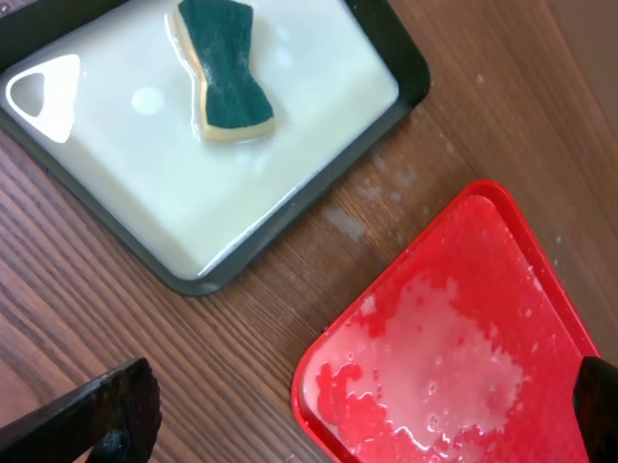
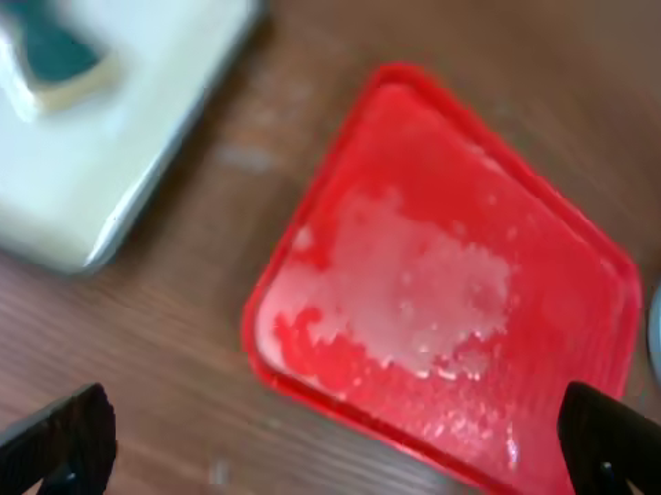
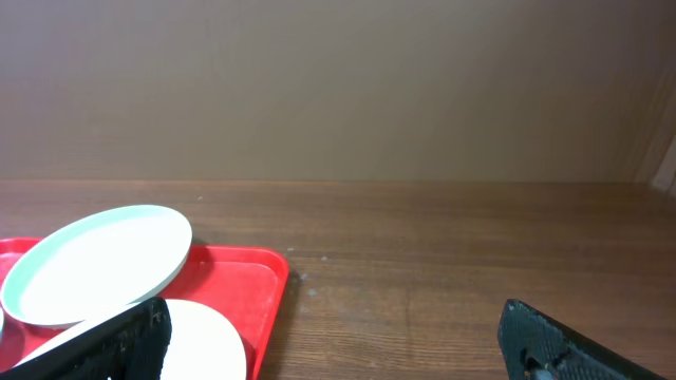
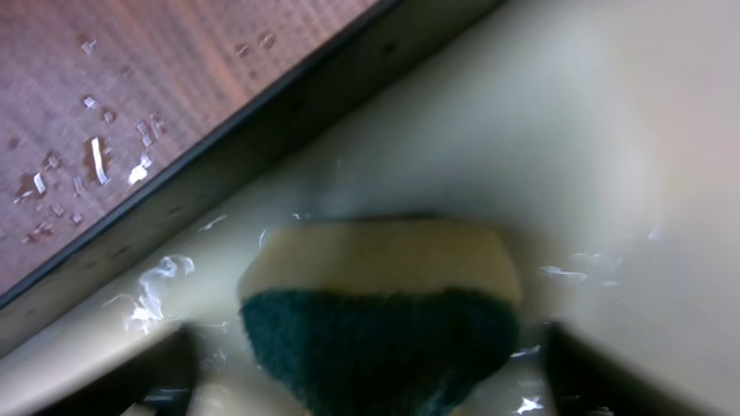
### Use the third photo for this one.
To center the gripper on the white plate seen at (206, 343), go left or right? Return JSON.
{"estimate": "left"}

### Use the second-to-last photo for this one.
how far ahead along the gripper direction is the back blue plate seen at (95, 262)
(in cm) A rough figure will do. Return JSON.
{"estimate_cm": 26}

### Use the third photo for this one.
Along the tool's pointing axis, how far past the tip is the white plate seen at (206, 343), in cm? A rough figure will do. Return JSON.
{"estimate_cm": 14}

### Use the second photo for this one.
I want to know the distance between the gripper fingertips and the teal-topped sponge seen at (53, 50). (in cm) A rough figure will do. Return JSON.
{"estimate_cm": 30}

